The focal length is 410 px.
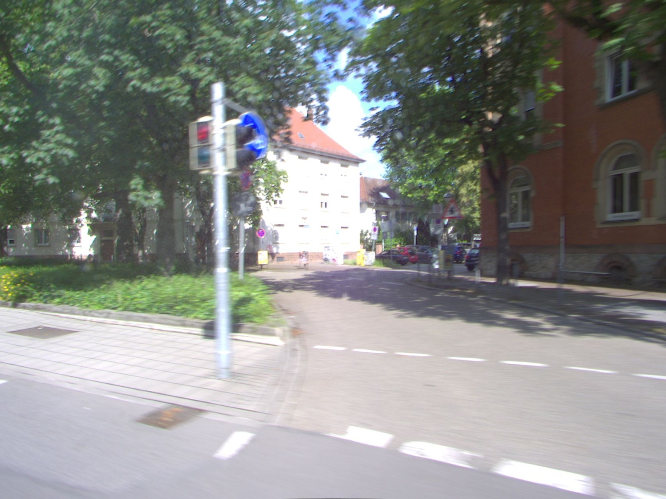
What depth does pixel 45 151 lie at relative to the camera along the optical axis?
838 cm

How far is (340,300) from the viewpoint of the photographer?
12.0 meters

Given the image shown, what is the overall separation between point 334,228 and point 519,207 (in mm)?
23761

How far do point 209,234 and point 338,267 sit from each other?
10.6 metres

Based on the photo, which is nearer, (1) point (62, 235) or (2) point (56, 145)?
(2) point (56, 145)

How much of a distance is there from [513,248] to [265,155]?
1539 cm

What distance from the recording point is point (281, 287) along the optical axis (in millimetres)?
16447

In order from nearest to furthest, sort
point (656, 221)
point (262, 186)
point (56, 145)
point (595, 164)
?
point (56, 145), point (656, 221), point (595, 164), point (262, 186)

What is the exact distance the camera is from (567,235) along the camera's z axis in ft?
52.6

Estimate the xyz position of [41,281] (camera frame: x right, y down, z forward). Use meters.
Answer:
(-7.45, 0.79, 10.38)

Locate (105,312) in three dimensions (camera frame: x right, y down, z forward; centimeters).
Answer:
(-484, 130, 866)

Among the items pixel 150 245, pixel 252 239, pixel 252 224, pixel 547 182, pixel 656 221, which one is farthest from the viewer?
pixel 150 245

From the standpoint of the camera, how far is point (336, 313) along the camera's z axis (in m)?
9.65

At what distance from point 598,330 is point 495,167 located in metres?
9.27

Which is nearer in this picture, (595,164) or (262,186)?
(595,164)

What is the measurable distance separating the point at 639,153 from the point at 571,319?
26.8 feet

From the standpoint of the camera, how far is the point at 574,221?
15.7 m

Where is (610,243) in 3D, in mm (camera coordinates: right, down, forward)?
(9675, -215, 14337)

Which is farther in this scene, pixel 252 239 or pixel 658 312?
pixel 252 239

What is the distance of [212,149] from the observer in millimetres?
4784

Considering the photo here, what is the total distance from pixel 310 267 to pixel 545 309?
2217cm

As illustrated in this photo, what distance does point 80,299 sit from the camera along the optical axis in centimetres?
943

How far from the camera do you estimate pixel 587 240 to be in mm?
15167
